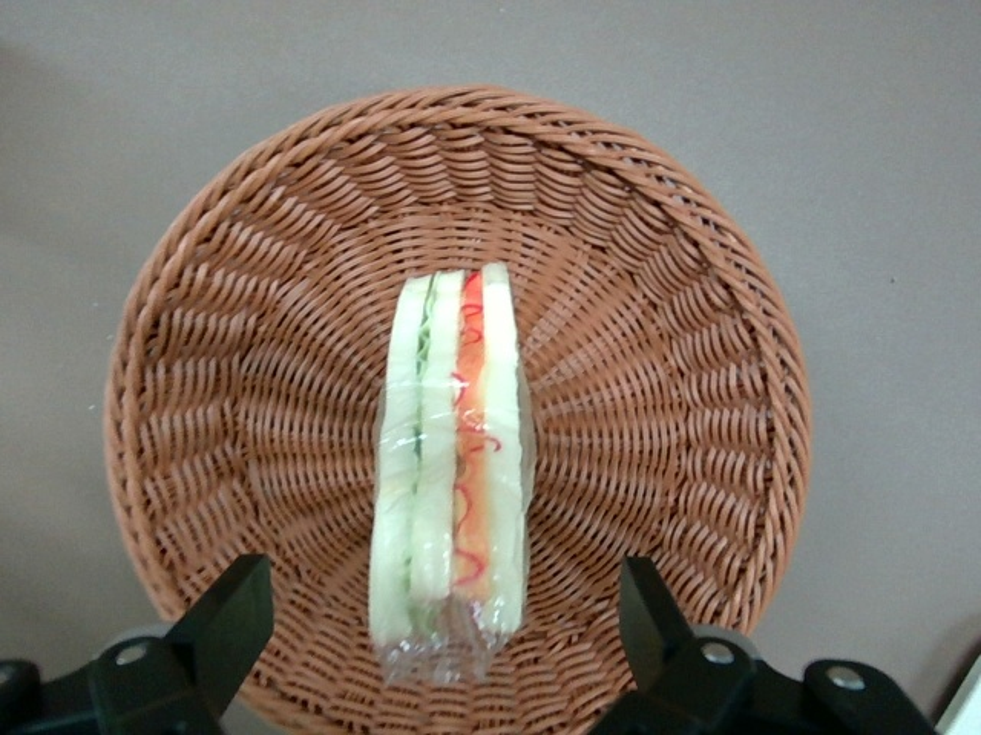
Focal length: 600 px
How much further along its pointing direction must the tool tip go to reach the level of the sandwich located at (x=451, y=458)? Measure in inches. A rough figure will do. Tell me briefly.
Answer: Close to 1 in.
Up or down, and how much, to bring the fingers in line with the basket located at (x=661, y=385) in the wrist camera picture? Measure in inches. A rough figure will do. Tell me briefly.
Answer: Should be 1 in up.
The basket located at (x=661, y=385): how far in front of the fingers, along the direction the hand points? Measure in inches. A rough figure will do. Tell me briefly.
Answer: About 5 in, forward only.
Would lining up on the basket located at (x=661, y=385) mean heading right?
Answer: yes
